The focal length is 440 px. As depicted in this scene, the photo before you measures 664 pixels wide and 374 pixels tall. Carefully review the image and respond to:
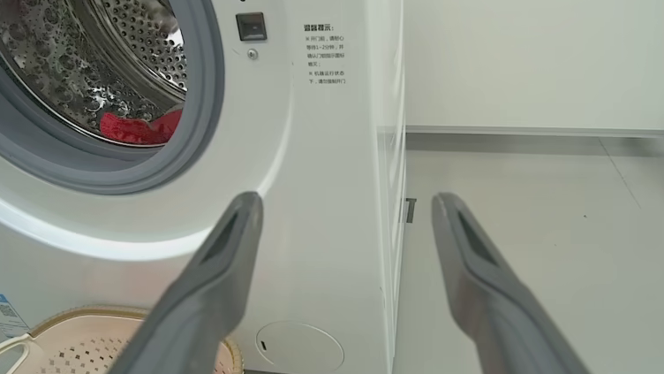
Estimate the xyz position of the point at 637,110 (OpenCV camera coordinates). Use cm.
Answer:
(60.7, -15.1, 85.6)

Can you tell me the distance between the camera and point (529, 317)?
7.6cm

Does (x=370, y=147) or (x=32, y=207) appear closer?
(x=370, y=147)

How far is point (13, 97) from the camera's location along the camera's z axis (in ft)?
1.542

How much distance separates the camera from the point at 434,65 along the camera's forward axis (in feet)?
2.877

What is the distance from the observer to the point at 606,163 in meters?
0.911

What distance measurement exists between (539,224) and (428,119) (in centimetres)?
31.8

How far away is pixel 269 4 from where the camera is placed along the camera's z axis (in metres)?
0.311

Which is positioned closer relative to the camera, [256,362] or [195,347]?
[195,347]

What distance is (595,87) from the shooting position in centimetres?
84.5

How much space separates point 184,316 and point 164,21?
73.3 centimetres

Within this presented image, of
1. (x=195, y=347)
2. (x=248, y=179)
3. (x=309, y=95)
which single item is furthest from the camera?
(x=248, y=179)

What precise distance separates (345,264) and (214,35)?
0.763ft

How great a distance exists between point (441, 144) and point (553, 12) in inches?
14.30

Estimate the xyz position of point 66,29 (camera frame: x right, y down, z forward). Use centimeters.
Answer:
(-41.8, -24.7, 67.4)

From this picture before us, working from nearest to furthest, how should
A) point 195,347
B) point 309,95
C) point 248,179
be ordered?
1. point 195,347
2. point 309,95
3. point 248,179

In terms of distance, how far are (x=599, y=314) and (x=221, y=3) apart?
61.6 centimetres

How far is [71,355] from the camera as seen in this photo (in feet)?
1.668

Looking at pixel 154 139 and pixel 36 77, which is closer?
pixel 154 139

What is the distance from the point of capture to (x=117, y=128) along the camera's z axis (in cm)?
48.0

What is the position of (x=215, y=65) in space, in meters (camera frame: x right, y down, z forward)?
(-0.093, -0.095, 0.340)

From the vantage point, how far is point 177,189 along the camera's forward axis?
42.0 centimetres

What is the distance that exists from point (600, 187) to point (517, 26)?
13.84 inches
